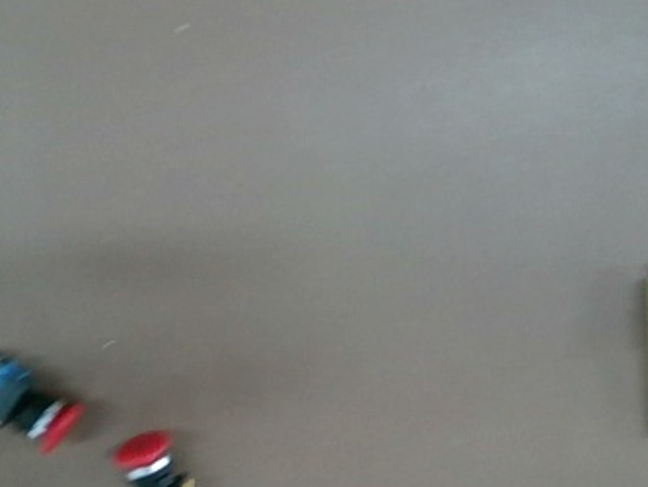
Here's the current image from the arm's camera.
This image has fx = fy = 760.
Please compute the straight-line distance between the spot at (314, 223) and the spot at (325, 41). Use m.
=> 0.13 m
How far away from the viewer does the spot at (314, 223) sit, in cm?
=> 53 cm
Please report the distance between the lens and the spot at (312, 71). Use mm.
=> 521 mm
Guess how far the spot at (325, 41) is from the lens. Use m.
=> 0.52 m
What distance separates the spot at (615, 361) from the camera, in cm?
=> 56 cm
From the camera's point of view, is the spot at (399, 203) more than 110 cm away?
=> no
